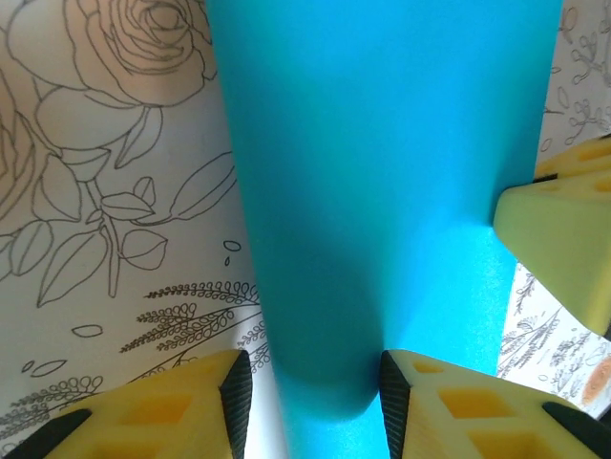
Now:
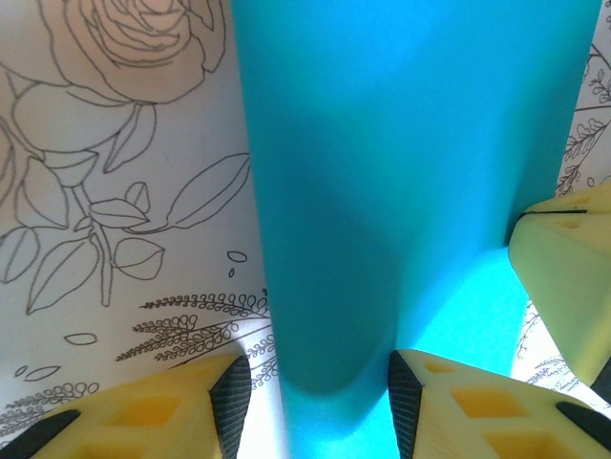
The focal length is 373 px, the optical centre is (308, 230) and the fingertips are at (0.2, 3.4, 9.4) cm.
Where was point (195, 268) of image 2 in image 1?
[194, 257]
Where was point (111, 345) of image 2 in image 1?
[116, 336]
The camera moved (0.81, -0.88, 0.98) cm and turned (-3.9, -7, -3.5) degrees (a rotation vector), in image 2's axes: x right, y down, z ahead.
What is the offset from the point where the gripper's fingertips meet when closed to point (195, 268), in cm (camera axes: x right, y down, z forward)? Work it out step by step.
Match in image 1: (194, 257)
Lens distortion: small
Without the rotation = (194, 257) rotated by (3.9, 7, 3.5) degrees = (242, 226)
Shift in x = 242 - 195 = 47 px
Pixels from centre = 242 - 308 = -66 px
Depth = (focal length · move right - pixels from centre · move ahead) / shift = (373 · 0.81 - (-66) · 0.98) / 47 = (302.13 - (-64.68)) / 47 = 366.81 / 47 = 7.8 cm
Right of the camera = (x - centre x) · depth / focal length = (195 - 308) · 7.8 / 373 = -2.4 cm
Down from the camera = (y - centre y) · depth / focal length = (268 - 230) · 7.8 / 373 = 0.8 cm
From the fingertips = (right, down, depth) - fingertips = (-2.4, 0.8, 7.8) - (0.2, 3.4, 9.4) = (-2.6, -2.6, -1.6) cm
Between the fingers? no
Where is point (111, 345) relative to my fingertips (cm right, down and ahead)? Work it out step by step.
Match in image 1: (116, 336)
Lens distortion: small
Without the rotation = (116, 336) rotated by (3.9, 7, 3.5) degrees = (168, 295)
Shift in x = 168 - 111 = 57 px
Pixels from centre = 168 - 308 = -140 px
Depth = (focal length · move right - pixels from centre · move ahead) / shift = (373 · 0.81 - (-140) · 0.98) / 57 = (302.13 - (-137.2)) / 57 = 439.33 / 57 = 7.7 cm
Right of the camera = (x - centre x) · depth / focal length = (111 - 308) · 7.7 / 373 = -4.1 cm
Down from the camera = (y - centre y) · depth / focal length = (345 - 230) · 7.7 / 373 = 2.4 cm
From the fingertips = (right, down, depth) - fingertips = (-4.1, 2.4, 7.7) - (0.2, 3.4, 9.4) = (-4.3, -1.0, -1.7) cm
Between the fingers? maybe
